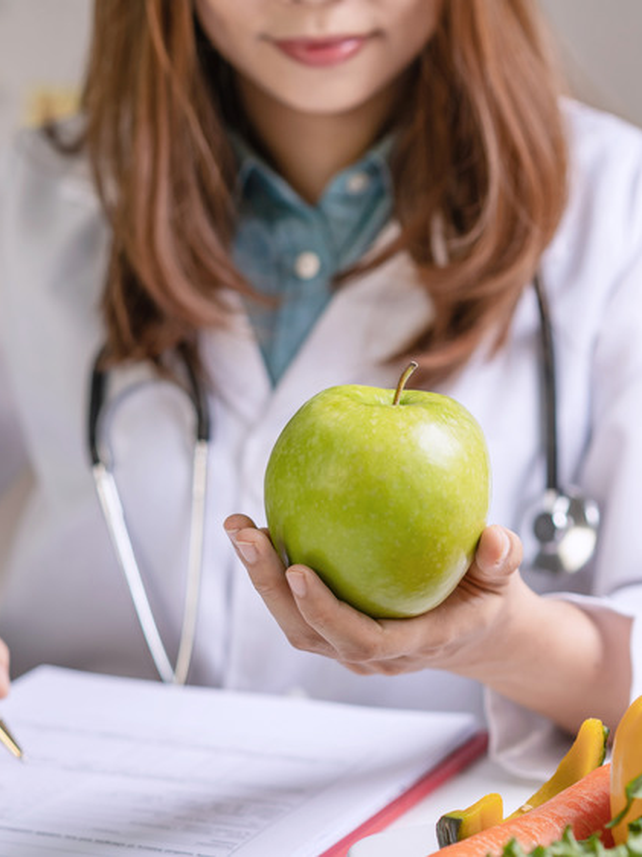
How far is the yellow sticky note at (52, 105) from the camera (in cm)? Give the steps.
Opposite edges: (25, 105), (80, 105)
Physical size ~ 9.4 cm
Apparent size = 80 - 25 = 55 px
Focal length ~ 1340 px
Distance from the camera = focal length * physical size / apparent size = 1340 * 9.4 / 55 = 229.0 cm
